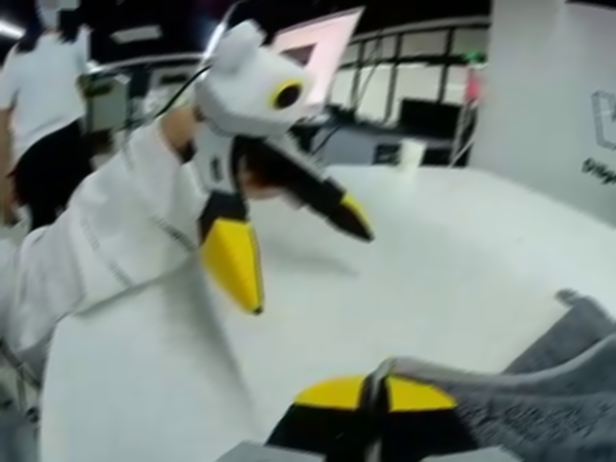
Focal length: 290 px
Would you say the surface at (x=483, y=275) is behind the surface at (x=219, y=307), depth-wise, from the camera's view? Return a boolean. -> true
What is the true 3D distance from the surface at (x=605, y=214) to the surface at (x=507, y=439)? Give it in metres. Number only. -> 2.6
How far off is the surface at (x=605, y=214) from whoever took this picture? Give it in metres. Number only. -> 1.4
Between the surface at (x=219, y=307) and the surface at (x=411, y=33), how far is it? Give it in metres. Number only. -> 4.9
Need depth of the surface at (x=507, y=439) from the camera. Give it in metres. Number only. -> 0.1
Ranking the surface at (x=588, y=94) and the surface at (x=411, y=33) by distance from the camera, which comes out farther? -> surface at (x=411, y=33)
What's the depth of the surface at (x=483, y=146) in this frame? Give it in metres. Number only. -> 2.3
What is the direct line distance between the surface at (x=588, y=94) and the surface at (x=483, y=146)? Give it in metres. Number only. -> 1.2
